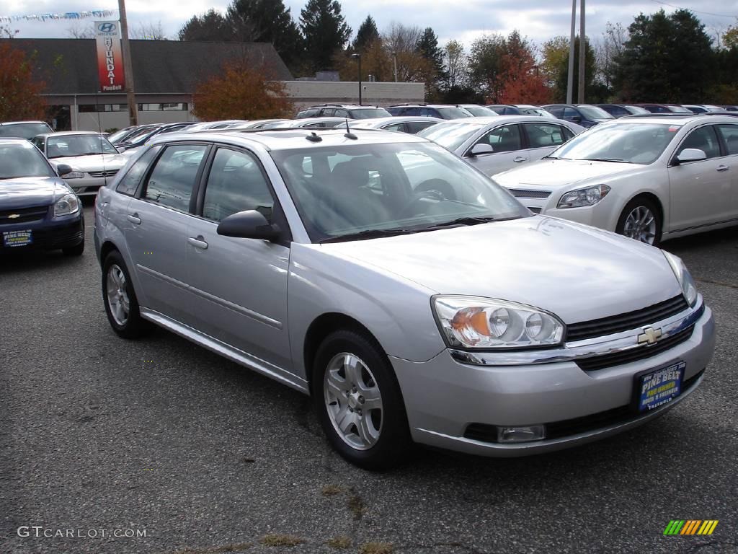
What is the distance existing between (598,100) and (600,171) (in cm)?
4797

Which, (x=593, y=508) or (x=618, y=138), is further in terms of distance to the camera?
(x=618, y=138)

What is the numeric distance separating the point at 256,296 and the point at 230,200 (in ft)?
2.50

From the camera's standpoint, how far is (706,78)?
46094 mm

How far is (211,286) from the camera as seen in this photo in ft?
15.1

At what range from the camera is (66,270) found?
9062mm

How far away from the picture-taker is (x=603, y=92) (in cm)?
5347

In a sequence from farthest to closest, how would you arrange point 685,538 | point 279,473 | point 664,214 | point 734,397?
1. point 664,214
2. point 734,397
3. point 279,473
4. point 685,538

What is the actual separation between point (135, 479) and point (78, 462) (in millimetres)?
399

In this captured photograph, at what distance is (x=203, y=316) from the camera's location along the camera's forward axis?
4777mm

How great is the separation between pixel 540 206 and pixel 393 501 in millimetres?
5325

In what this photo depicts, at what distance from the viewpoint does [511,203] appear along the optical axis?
15.8 feet

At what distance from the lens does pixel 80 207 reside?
9688mm

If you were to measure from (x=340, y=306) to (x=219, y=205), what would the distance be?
1511mm

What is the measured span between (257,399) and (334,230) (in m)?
1.23

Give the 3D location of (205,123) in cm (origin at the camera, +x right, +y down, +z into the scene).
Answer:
(-486, -454, 2322)

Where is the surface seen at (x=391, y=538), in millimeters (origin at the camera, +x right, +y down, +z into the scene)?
(89, 1026, 3074)

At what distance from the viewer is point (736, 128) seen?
31.0 feet

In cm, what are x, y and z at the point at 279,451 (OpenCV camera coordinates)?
(-45, 87, 392)

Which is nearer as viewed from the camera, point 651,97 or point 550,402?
point 550,402

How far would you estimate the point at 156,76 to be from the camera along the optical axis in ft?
176

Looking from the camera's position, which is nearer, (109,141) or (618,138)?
(618,138)

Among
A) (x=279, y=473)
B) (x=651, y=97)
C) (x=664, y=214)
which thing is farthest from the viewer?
(x=651, y=97)
